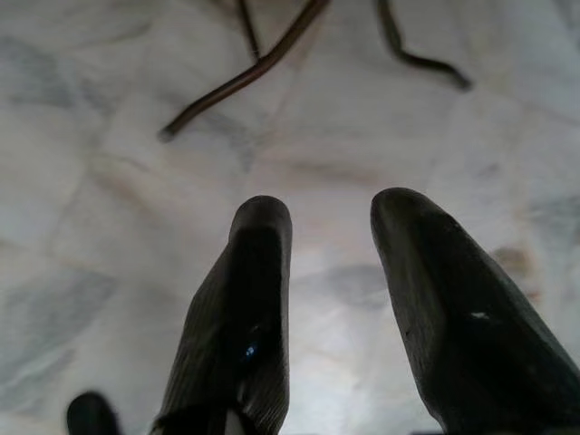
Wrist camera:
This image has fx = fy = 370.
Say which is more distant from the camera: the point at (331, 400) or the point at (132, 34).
The point at (132, 34) is farther.
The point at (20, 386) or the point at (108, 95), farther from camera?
The point at (108, 95), it's more distant.
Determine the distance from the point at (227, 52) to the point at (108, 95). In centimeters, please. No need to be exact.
That's roughly 28 centimeters.
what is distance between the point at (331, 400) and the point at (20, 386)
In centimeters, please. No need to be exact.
The distance is about 52 centimeters.
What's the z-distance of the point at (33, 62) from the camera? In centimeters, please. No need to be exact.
Roughly 80 centimeters from the viewpoint.
